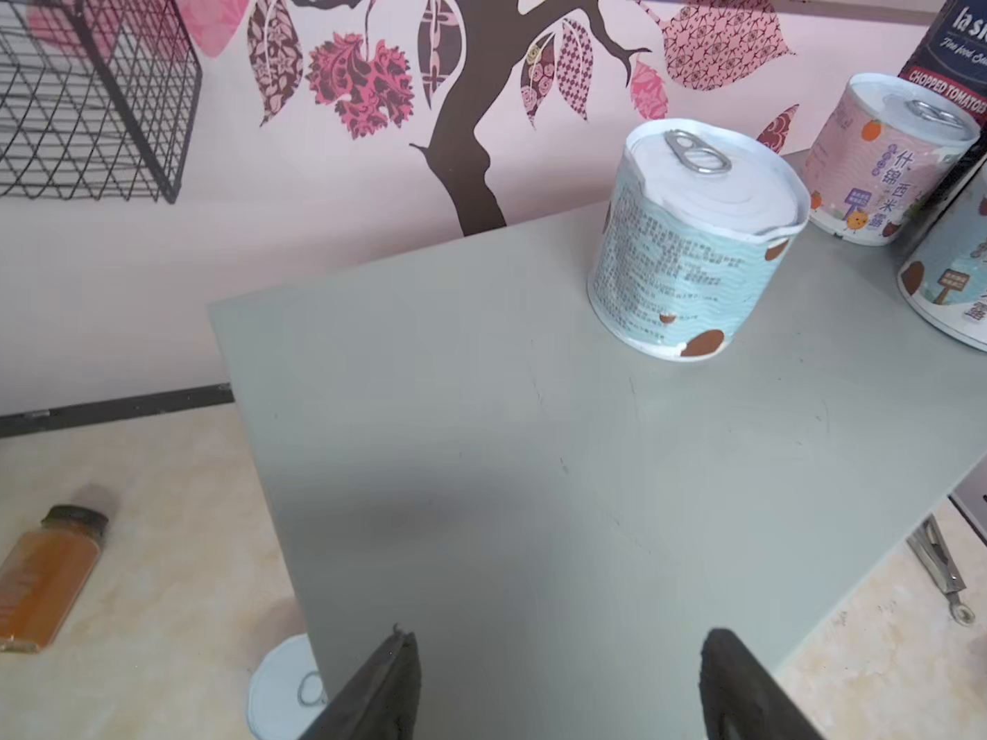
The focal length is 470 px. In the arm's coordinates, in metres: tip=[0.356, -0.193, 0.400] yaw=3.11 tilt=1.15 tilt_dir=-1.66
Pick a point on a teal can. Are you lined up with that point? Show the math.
Teal can: pixel (707, 209)
Going straight down, the gripper lands at: (531, 699)
Gap right in the picture ≈ 0.052 m
Gap up in the picture ≈ 0.132 m
Picture right, in the arm's axes = (cos(yaw), sin(yaw)) = (cos(3.11), sin(3.11)) = (-1.000, 0.032)
Picture up, in the arm's axes = (-sin(yaw), cos(yaw)) = (-0.032, -1.000)
Move = gap right × picture right + gap up × picture up = 0.052 × (-1.000, 0.032) + 0.132 × (-0.032, -1.000) = (-0.056, -0.130) m
New position = tip + move = (0.356, -0.193) + (-0.056, -0.130) = (0.300, -0.323) m
Length of the move = √((-0.056)² + (-0.130)²) = 0.142 m
Lined up (within 0.02 m)? 0.142 ≥ 0.02, so no
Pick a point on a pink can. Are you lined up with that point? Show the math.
Pink can: pixel (897, 134)
Going straight down, the gripper lands at: (531, 699)
Gap right in the picture ≈ 0.182 m
Gap up in the picture ≈ 0.236 m
Picture right, in the arm's axes = (cos(yaw), sin(yaw)) = (cos(3.11), sin(3.11)) = (-1.000, 0.032)
Picture up, in the arm's axes = (-sin(yaw), cos(yaw)) = (-0.032, -1.000)
Move = gap right × picture right + gap up × picture up = 0.182 × (-1.000, 0.032) + 0.236 × (-0.032, -1.000) = (-0.190, -0.230) m
New position = tip + move = (0.356, -0.193) + (-0.190, -0.230) = (0.166, -0.423) m
Length of the move = √((-0.190)² + (-0.230)²) = 0.298 m
Lined up (within 0.02 m)? 0.298 ≥ 0.02, so no
